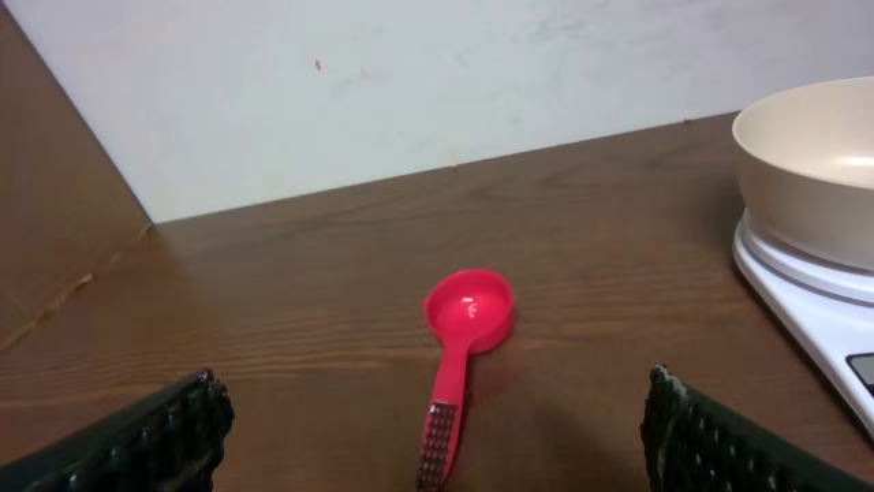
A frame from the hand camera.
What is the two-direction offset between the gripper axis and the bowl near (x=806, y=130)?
10.5 inches to the right and 0.3 inches up, roughly.

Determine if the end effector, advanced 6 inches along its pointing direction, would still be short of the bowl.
Yes.

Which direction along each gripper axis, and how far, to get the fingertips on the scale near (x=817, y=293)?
Using the gripper's own axes, the move from the fingertips to the scale near (x=817, y=293) is 8.7 inches to the right, 2.6 inches down and 5.9 inches forward.

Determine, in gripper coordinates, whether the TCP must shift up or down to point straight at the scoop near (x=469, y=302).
In the gripper frame, pointing straight at the scoop near (x=469, y=302) requires the gripper to move down.

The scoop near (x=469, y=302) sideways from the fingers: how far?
0.8 inches to the right, more or less.

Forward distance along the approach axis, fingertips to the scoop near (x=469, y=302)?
The scoop near (x=469, y=302) is 8.6 inches ahead.

